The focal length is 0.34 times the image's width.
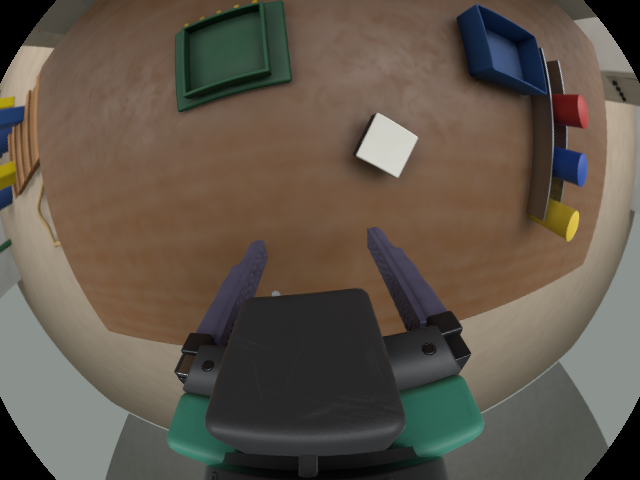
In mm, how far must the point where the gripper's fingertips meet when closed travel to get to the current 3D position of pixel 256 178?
117

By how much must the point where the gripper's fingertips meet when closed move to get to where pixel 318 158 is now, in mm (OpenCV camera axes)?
(1, -92, 54)

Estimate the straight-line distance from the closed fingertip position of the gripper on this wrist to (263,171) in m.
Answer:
0.115

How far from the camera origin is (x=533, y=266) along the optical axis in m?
0.308

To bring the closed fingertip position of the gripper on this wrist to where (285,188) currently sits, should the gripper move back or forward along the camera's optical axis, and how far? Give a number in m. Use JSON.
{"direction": "forward", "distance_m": 0.068}

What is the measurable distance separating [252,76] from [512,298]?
620 millimetres

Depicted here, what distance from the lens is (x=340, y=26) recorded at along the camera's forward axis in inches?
6.08

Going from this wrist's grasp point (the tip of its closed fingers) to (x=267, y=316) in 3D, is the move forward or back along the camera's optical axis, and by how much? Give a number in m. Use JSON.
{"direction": "back", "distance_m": 0.125}

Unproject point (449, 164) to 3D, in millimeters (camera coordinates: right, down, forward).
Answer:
(163, -95, 226)

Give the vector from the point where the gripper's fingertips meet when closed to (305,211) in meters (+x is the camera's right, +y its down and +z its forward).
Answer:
(-0.014, -0.036, 0.080)

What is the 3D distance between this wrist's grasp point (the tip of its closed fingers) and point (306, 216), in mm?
89

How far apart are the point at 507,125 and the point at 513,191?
0.106 meters

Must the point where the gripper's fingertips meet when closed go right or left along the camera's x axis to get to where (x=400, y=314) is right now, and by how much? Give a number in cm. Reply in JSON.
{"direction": "right", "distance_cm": 4.3}

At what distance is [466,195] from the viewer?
243 mm

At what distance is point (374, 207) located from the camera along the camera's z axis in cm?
24.9

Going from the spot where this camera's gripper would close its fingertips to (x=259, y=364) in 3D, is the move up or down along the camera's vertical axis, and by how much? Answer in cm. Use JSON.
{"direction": "down", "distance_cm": 1.9}

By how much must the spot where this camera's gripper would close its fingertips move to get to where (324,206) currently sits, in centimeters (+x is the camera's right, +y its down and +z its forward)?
(0.8, -4.2, 7.8)

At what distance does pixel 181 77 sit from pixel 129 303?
43.2 cm

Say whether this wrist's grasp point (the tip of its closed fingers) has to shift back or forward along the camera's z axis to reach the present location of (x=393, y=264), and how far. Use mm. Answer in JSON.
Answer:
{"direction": "back", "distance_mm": 55}

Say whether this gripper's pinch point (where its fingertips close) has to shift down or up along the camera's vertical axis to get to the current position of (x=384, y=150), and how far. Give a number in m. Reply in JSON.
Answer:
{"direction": "up", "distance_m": 0.090}
